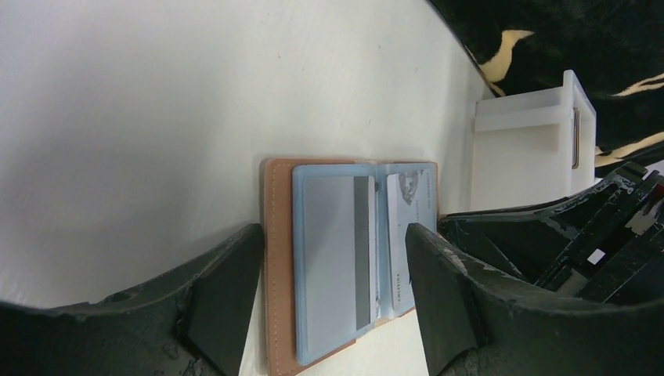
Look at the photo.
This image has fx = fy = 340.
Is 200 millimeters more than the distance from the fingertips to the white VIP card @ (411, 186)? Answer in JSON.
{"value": true}
